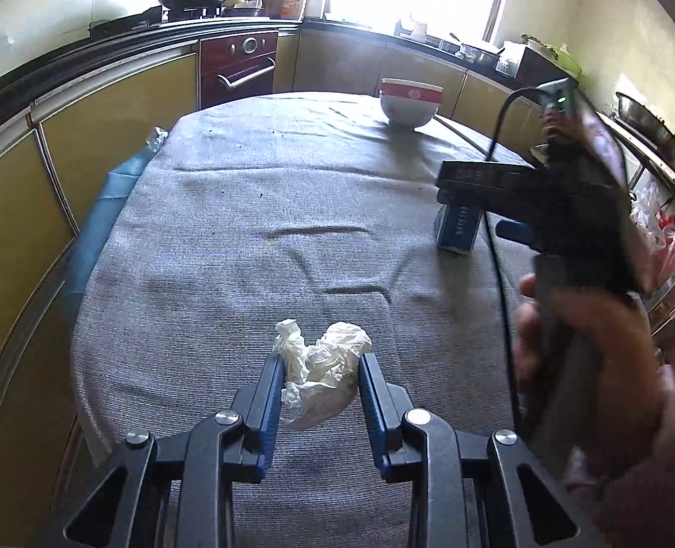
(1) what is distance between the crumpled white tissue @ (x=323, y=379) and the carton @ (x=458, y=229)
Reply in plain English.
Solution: About 212 millimeters.
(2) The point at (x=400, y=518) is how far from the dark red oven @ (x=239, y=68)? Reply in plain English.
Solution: Roughly 965 millimeters in a straight line.
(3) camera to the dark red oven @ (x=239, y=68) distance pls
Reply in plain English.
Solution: 667 millimeters or so.
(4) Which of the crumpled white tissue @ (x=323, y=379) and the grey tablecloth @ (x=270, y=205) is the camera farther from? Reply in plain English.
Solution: The farther one is the grey tablecloth.
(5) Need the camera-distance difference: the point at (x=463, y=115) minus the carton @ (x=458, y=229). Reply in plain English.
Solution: Around 1046 millimeters, I think.
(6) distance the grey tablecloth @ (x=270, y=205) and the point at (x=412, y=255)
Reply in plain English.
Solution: About 143 millimeters apart.
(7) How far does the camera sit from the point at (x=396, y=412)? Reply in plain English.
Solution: Depth: 81 millimeters.
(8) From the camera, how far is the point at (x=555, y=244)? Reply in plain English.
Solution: Roughly 110 millimeters from the viewpoint.
